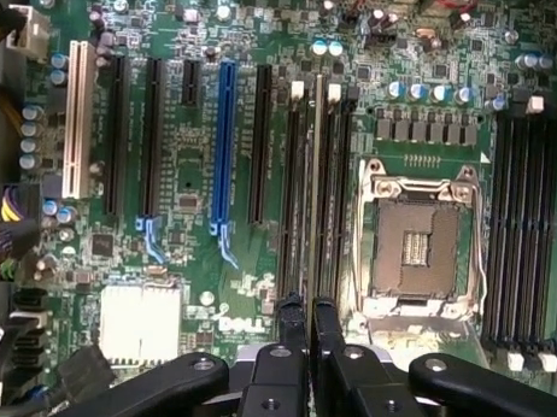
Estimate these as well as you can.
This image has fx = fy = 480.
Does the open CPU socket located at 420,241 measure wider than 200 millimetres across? no
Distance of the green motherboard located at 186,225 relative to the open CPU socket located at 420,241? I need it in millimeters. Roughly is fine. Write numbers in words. one hundred thirty-eight millimetres
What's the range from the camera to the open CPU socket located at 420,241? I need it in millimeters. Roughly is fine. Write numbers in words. two hundred eighty millimetres
